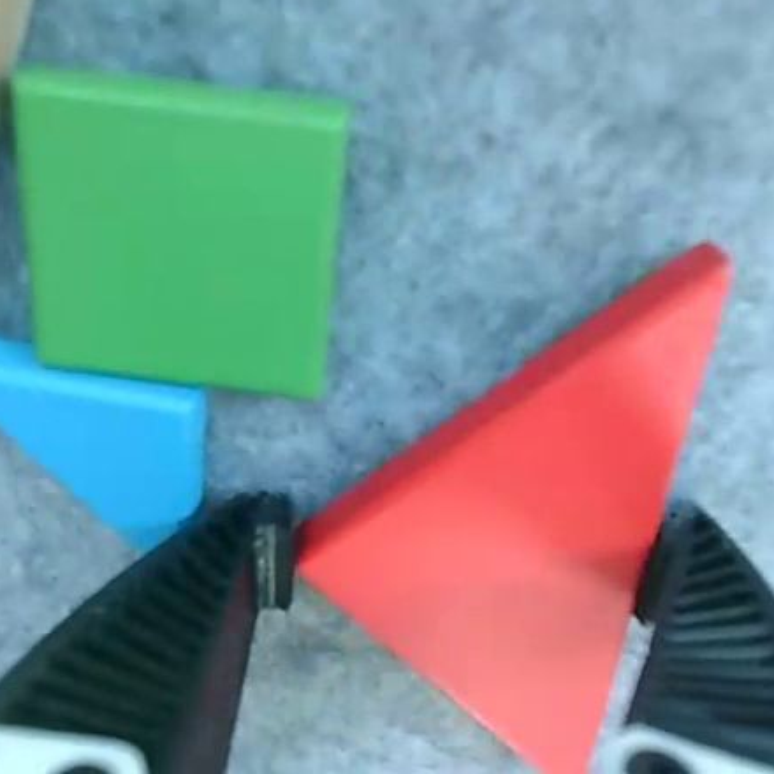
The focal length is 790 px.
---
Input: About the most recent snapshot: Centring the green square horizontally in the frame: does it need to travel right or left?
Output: right
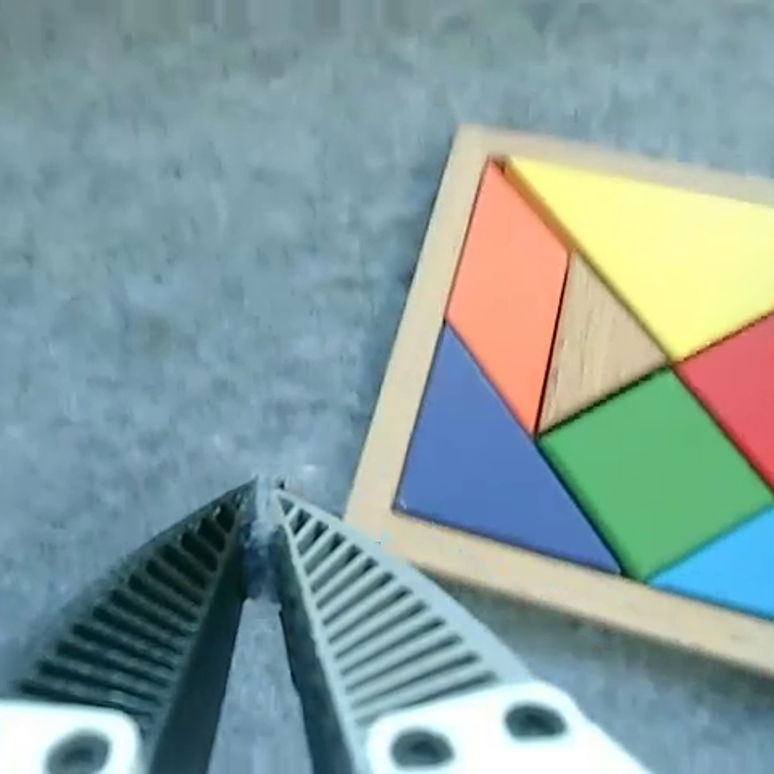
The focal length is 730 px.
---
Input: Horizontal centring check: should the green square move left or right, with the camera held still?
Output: left
